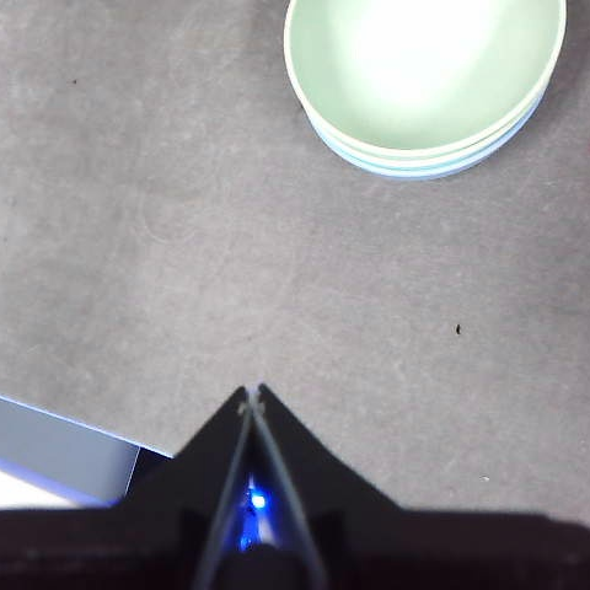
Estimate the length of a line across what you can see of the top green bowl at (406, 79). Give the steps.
Actual size ≈ 12.6 cm
Edges: (290, 78), (548, 78)
Apparent size = 548 - 290 = 258 px
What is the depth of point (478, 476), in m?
0.32
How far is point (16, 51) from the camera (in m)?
0.47
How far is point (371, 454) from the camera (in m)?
0.34
